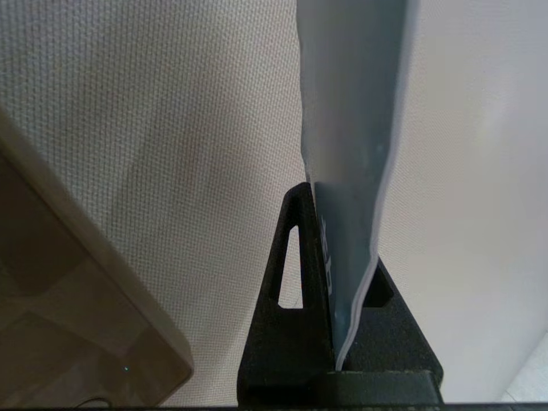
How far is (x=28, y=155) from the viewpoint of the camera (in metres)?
0.106

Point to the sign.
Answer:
(352, 171)

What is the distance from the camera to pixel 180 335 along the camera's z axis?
158 millimetres

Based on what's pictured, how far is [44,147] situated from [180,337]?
0.092 meters

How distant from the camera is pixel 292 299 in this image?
192mm

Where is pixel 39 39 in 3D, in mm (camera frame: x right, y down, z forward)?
(-60, -43, 96)

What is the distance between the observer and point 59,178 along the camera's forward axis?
112 millimetres

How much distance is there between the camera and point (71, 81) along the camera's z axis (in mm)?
103

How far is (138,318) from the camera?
0.448ft

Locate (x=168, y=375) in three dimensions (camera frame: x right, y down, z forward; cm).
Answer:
(-4.2, 6.8, 14.8)

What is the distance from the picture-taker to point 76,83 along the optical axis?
0.104m

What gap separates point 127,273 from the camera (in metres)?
0.136
